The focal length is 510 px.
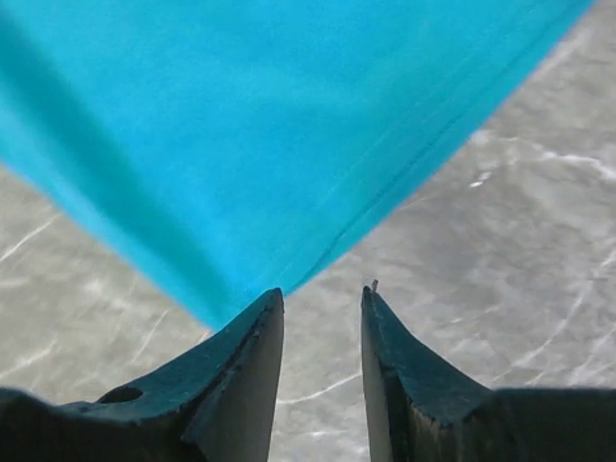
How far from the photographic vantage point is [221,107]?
0.673ft

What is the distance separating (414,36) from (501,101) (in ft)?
0.157

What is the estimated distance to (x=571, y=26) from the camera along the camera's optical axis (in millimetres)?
200

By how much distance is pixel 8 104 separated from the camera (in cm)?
19.9

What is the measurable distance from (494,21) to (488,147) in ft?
0.171

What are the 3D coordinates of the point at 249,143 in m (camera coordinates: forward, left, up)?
(0.213, 0.024, 0.036)

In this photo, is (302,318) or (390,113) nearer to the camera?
(390,113)

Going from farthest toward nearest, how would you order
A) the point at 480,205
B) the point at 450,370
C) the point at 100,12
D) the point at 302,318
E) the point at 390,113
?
the point at 302,318, the point at 480,205, the point at 390,113, the point at 100,12, the point at 450,370

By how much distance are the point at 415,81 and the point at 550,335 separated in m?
0.167

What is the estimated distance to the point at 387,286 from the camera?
252mm

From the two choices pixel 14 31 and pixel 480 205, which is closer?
pixel 14 31

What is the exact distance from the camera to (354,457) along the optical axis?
309mm

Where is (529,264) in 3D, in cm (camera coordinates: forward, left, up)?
(25.3, -11.3, -1.7)

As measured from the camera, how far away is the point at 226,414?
3.02 inches

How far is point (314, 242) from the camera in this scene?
23.7cm

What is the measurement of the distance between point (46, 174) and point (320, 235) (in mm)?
117

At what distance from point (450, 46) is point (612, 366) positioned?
220 mm

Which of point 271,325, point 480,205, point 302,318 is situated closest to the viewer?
point 271,325

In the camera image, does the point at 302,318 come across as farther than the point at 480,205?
Yes

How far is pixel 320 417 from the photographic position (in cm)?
29.0

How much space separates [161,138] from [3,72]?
0.194 ft

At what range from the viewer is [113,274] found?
0.237 metres

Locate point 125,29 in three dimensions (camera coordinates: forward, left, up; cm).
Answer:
(18.9, 6.6, 7.3)
